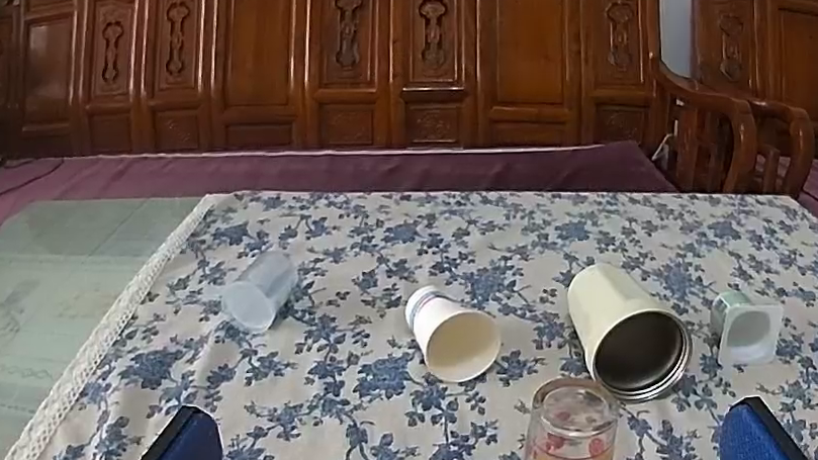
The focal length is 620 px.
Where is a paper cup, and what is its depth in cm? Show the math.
Location: (454, 334)
Opposite edges: (431, 372), (463, 305)
Apparent size = √((463 − 431)² + (372 − 305)²) = 74 px
Actual size ≈ 6.7 cm
Depth = focal length × actual size / apparent size = 620 × 6.7 / 74 = 56.1 cm
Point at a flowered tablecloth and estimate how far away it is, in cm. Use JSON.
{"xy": [311, 455], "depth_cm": 45.6}
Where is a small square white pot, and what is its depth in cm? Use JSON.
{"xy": [749, 327], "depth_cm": 56.1}
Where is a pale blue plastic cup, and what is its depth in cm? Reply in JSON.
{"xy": [262, 291], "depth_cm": 60.5}
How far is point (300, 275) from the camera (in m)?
0.721
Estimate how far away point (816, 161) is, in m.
1.516
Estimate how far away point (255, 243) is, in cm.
79.2
